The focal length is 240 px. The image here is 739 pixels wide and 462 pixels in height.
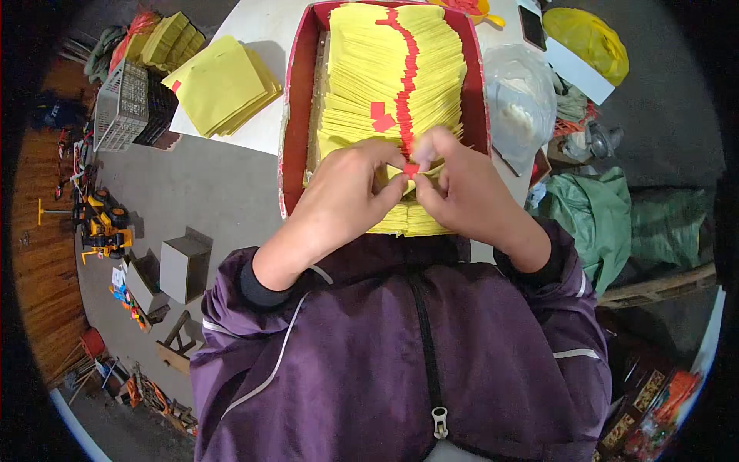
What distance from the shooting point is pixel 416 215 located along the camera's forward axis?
26.8 cm

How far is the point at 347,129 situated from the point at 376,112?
4.0cm

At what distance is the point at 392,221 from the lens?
10.58 inches

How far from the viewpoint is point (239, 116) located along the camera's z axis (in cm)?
32.3

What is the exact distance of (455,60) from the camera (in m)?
0.245

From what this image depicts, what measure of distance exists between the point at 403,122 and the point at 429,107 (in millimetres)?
38

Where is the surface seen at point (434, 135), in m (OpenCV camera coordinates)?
(0.055, -0.085, 0.197)

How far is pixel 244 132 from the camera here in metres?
0.369

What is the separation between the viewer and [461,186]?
19.8cm

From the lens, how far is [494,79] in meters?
0.366

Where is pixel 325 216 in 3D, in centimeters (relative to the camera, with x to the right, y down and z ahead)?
(-3.8, -1.1, 18.7)

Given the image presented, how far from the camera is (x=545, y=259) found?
0.692 ft

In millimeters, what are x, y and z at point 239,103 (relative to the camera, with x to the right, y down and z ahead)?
(-214, -202, 293)

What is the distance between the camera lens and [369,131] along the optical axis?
0.257 metres
